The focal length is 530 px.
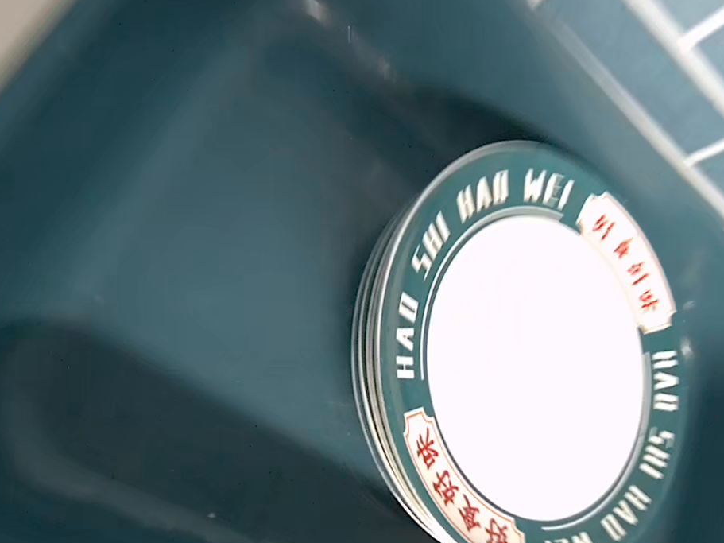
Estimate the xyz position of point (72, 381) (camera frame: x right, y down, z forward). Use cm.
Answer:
(-9.4, 3.7, 20.3)

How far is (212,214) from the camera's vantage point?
0.768 feet

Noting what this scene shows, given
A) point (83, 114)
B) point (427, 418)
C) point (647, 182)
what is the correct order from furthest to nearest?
point (647, 182), point (427, 418), point (83, 114)

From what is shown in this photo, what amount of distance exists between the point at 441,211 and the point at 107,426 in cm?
14.0

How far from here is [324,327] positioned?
0.242 metres

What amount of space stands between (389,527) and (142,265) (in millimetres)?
141

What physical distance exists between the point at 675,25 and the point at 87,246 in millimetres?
252

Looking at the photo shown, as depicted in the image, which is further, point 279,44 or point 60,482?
point 279,44

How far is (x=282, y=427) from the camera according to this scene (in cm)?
22.6

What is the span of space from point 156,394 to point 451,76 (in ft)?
0.598

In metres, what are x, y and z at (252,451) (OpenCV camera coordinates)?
(-0.042, 0.068, 0.219)

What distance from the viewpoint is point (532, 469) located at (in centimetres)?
21.6

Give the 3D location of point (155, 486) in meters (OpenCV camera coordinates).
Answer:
(-0.072, 0.073, 0.204)

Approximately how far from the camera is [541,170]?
0.244 metres

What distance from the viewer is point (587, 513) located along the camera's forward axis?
0.220 meters

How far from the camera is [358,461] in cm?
23.4

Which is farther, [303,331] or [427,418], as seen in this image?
[303,331]

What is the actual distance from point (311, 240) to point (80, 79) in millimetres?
100

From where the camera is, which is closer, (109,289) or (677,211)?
(109,289)

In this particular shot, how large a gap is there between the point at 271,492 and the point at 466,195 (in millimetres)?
138

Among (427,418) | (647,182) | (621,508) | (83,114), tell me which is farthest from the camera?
(647,182)

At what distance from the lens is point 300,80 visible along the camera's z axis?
0.846 feet

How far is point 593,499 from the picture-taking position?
0.222 meters
